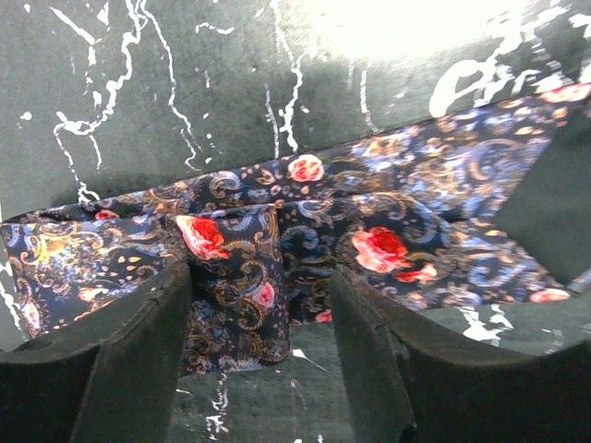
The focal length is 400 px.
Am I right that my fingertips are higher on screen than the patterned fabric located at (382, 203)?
no
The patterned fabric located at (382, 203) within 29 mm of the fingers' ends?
no
